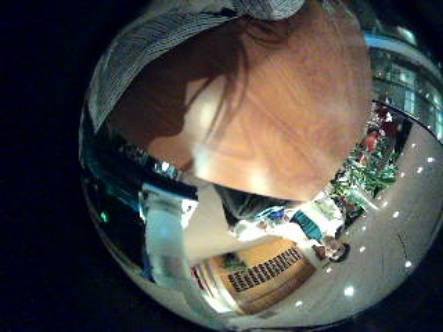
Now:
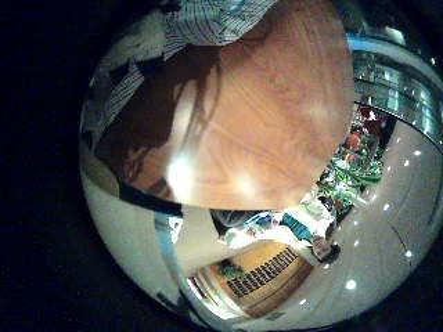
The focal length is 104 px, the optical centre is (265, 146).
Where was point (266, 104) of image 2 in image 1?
[297, 83]
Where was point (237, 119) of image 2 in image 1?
[270, 93]
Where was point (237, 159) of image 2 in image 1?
[266, 135]
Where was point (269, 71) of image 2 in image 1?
[300, 54]
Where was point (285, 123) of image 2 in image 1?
[312, 106]
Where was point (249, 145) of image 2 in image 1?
[279, 122]
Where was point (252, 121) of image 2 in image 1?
[284, 97]
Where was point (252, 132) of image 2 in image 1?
[283, 108]
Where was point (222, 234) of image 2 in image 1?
[232, 225]
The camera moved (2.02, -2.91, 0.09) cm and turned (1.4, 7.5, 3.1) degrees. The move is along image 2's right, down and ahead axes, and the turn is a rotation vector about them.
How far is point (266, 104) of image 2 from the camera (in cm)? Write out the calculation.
Match in image 1: (297, 83)
Lens distortion: too large to triangulate
Depth ≈ 12.9 cm
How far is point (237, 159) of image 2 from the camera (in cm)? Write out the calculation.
Match in image 1: (266, 135)
Lens distortion: small
Without the rotation = (266, 135) rotated by (-1.4, -7.5, -3.1) degrees = (252, 138)
Disparity in y = 138 - 159 = -21 px
Pixels from centre = 138 - 146 = -8 px
Depth = (focal length · move down - pixels from centre · move ahead) / disparity = (104 · (-2.91) - (-8) · 0.09) / (-21) = (-302.64 - (-0.72)) / (-21) = -301.92 / (-21) = 14.4 cm
